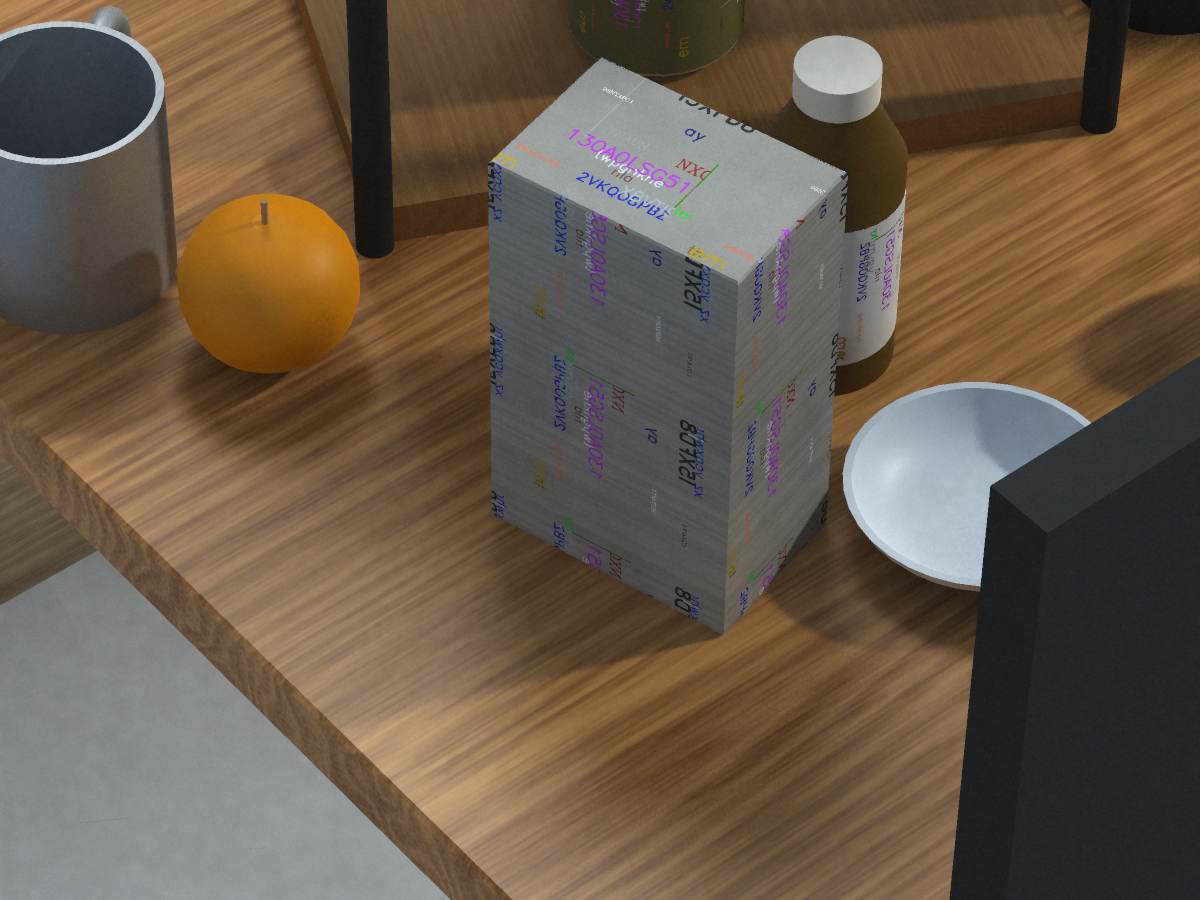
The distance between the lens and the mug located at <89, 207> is 5 feet.
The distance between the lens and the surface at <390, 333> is 6 feet.
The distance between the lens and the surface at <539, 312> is 5 feet.
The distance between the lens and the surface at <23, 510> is 9 feet.
